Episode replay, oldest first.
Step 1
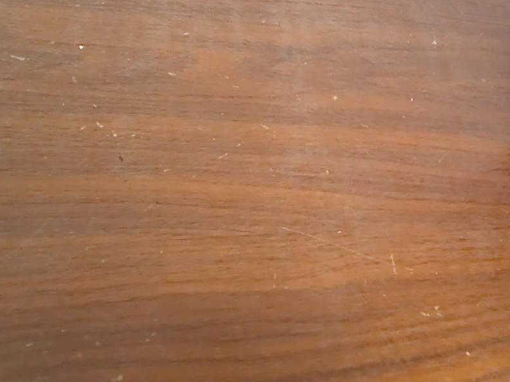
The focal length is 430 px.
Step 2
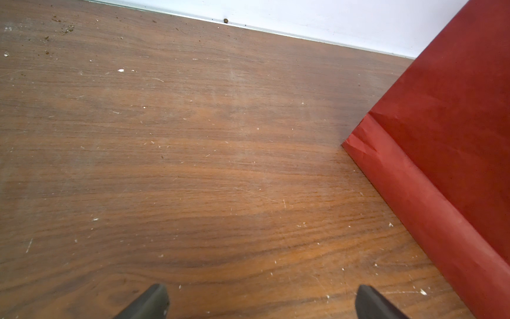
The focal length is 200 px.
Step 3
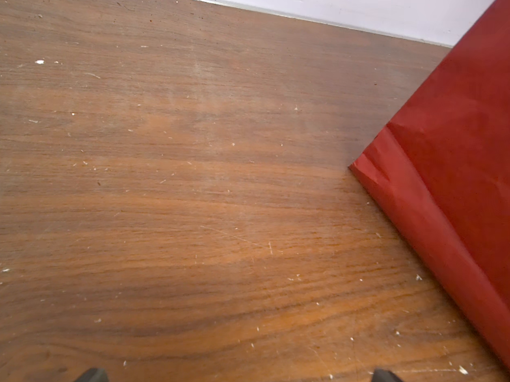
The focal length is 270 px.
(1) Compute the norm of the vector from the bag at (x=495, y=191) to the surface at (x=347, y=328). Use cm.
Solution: 11.8 cm.
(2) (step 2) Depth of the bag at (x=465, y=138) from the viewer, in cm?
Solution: 15.1 cm.
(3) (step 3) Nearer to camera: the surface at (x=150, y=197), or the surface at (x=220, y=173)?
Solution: The surface at (x=150, y=197).
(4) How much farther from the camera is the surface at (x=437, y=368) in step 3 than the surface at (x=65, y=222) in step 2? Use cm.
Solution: 3.7 cm.
